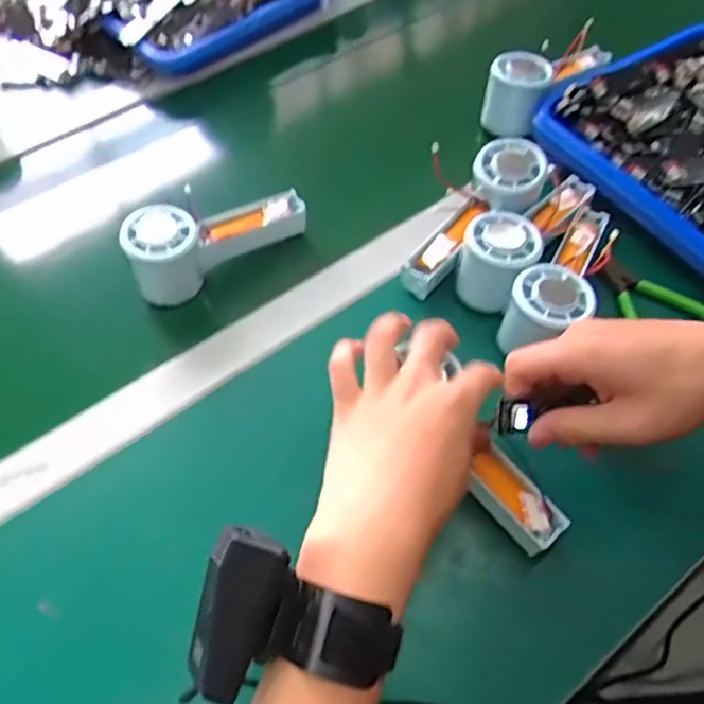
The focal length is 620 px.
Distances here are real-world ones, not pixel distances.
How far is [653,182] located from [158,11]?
1.709 feet

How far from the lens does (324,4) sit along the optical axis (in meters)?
0.780

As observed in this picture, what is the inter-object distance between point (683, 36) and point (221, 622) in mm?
745

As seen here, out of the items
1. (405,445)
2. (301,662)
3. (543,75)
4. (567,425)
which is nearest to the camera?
(301,662)

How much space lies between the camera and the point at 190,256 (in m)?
0.505

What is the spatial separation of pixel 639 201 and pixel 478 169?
13.1 cm

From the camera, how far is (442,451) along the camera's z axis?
32.2 cm

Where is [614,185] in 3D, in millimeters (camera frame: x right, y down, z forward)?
(215, -137, 511)

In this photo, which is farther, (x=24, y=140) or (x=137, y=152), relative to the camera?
(x=137, y=152)

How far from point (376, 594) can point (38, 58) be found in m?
0.687

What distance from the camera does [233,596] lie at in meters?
0.275

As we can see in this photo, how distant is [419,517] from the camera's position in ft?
0.986

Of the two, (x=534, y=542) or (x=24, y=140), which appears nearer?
(x=534, y=542)

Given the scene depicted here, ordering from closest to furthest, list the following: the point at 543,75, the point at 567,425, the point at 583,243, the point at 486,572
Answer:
the point at 567,425 < the point at 486,572 < the point at 583,243 < the point at 543,75

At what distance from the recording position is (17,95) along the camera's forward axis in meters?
0.662

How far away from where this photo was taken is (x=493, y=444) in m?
0.399

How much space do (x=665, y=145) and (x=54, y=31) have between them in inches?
25.29

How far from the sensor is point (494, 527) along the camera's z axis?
0.405 meters

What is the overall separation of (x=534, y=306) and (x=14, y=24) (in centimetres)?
69.3

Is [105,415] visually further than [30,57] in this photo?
No

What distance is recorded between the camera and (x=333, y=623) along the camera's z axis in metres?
0.269

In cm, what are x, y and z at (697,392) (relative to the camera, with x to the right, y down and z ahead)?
(17.9, 2.1, 32.6)

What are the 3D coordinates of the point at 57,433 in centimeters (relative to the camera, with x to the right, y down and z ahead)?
(-21.1, 5.8, 44.8)
